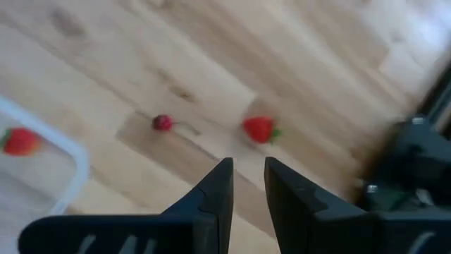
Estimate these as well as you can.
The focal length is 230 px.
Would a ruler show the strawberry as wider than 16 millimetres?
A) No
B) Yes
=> B) Yes
